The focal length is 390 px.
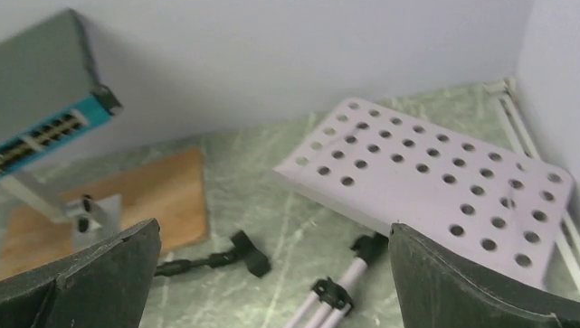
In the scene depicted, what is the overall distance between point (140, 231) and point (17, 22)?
0.718 meters

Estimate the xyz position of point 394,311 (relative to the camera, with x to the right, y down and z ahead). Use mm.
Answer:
(146, 206, 539)

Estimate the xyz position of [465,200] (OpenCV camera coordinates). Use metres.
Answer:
(0.255, 0.053, 0.570)

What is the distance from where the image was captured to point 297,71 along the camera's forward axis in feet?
2.434

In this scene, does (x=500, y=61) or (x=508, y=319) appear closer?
(x=508, y=319)

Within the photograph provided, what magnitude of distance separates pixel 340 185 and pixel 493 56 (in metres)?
0.382

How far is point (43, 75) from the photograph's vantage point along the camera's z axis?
0.529 m

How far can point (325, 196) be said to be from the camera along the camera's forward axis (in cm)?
59.2

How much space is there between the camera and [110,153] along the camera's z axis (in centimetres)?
90.1

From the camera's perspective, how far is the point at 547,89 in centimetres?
62.5

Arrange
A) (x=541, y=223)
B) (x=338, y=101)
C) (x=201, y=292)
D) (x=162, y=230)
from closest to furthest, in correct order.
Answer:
1. (x=541, y=223)
2. (x=201, y=292)
3. (x=162, y=230)
4. (x=338, y=101)

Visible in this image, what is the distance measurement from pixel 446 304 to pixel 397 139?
24.03 inches

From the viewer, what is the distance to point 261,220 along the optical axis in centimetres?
68.3

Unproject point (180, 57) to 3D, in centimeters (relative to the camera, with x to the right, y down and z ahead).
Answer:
(-19.9, -19.3, 71.6)

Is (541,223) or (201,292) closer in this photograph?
(541,223)

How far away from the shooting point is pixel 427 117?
0.729 metres

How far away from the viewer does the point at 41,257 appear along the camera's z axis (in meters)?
0.737

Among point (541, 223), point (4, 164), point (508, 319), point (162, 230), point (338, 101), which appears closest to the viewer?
point (508, 319)

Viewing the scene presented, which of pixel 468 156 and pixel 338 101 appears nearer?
pixel 468 156

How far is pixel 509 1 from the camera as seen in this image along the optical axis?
24.81 inches

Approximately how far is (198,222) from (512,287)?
65.5 cm

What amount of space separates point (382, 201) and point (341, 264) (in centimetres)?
11.8

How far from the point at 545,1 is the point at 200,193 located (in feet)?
2.111
